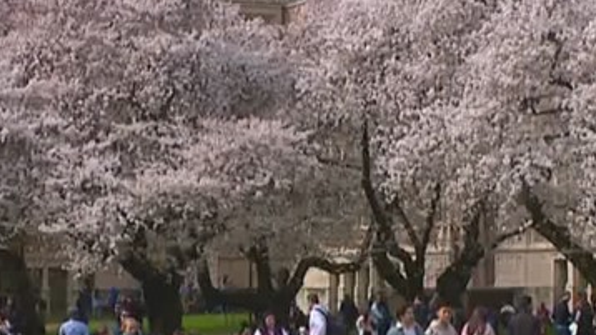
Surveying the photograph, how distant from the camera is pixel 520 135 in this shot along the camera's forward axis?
50.8m

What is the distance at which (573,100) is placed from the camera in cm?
4972

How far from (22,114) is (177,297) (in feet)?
19.6

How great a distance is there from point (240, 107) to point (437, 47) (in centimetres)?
527

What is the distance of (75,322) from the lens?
3388 centimetres

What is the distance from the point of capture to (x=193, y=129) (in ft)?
175

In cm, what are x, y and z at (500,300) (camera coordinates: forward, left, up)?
(6811, -621, -409)

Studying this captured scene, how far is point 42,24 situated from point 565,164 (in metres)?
13.9

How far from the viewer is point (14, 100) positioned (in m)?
54.1

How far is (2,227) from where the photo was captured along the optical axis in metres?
54.4

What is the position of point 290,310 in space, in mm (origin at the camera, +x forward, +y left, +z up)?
(54880, 185, -3544)

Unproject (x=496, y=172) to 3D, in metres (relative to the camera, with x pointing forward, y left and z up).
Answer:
(50.20, -4.50, -0.11)

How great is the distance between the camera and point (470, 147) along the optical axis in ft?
165

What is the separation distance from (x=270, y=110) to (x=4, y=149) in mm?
6598

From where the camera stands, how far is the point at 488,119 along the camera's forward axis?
50.5 metres

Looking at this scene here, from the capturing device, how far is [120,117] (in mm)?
54280

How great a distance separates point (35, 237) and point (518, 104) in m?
13.6

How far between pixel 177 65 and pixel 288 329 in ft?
50.1
